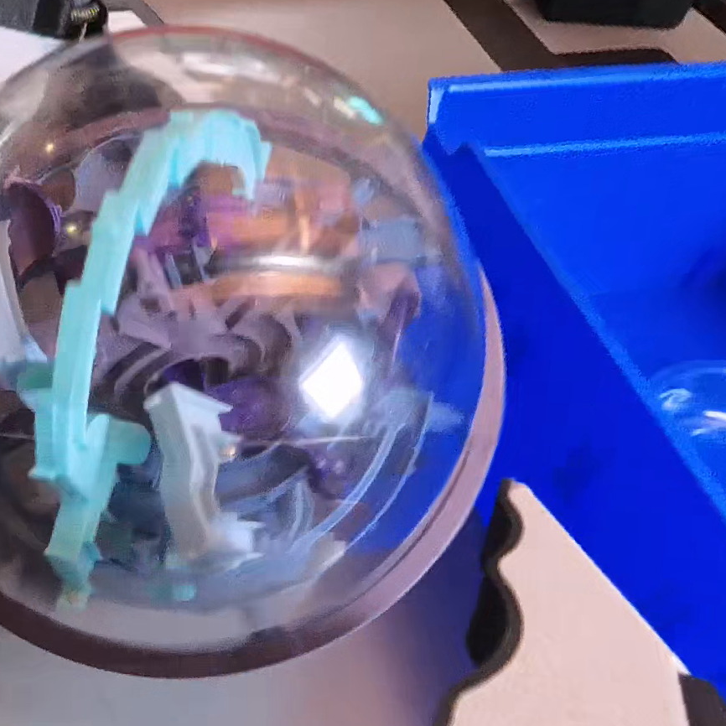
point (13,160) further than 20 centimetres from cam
no

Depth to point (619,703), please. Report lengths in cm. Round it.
around 8 centimetres

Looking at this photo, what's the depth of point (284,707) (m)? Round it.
around 0.20 metres

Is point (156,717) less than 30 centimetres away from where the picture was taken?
yes

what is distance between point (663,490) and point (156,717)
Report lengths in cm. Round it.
around 16 centimetres

